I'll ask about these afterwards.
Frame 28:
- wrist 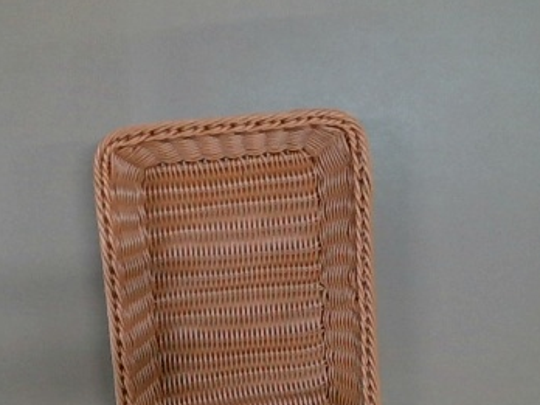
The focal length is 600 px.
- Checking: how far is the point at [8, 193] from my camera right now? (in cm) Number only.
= 58.1
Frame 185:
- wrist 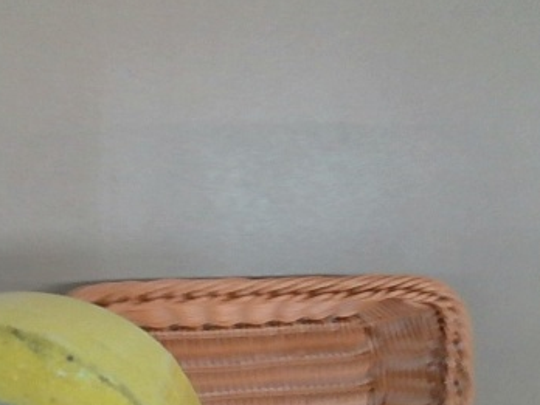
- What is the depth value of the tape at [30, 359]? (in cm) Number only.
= 10.0
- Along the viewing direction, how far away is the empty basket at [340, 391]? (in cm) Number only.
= 38.5
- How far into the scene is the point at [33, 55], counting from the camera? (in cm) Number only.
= 35.8
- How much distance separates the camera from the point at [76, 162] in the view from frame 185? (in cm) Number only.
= 36.1
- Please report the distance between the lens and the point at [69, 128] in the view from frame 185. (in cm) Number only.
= 36.1
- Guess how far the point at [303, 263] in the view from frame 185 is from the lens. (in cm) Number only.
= 38.9
